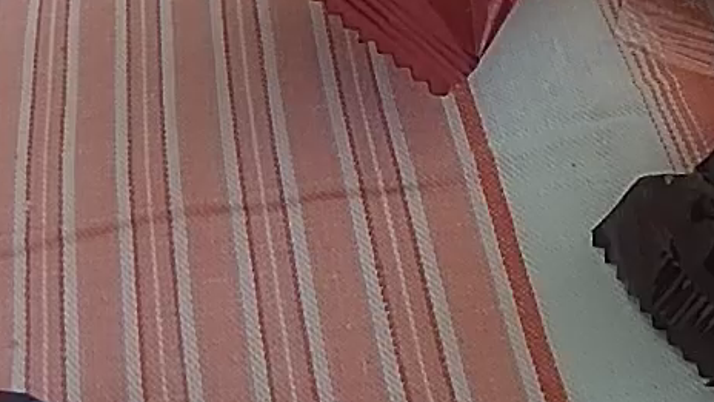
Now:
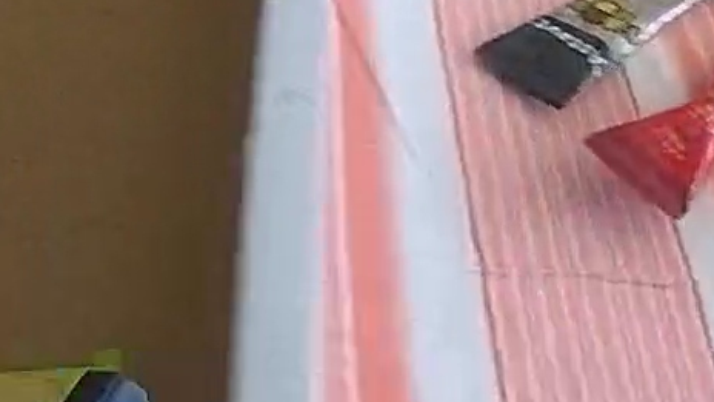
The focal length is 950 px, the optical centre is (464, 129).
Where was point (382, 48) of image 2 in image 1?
out of view
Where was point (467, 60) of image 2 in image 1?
out of view
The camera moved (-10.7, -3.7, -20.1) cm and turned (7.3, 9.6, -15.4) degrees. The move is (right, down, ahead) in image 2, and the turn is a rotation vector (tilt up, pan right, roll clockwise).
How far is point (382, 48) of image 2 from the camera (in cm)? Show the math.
Same point in image 1: out of view, so can't triangulate
Depth ~ 36.8 cm
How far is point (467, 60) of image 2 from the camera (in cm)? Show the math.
Same point in image 1: out of view, so can't triangulate
Depth ~ 37.8 cm
